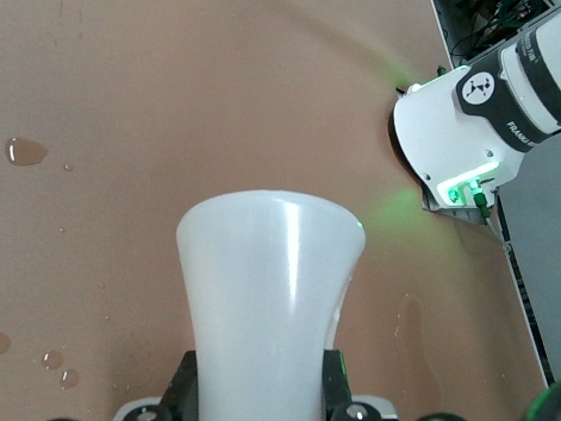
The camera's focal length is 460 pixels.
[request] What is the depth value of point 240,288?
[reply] Maybe 132 millimetres.
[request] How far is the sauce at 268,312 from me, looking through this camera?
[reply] 130 millimetres or so.
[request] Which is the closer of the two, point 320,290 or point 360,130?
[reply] It looks like point 320,290 is nearer.
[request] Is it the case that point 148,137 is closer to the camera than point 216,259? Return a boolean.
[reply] False
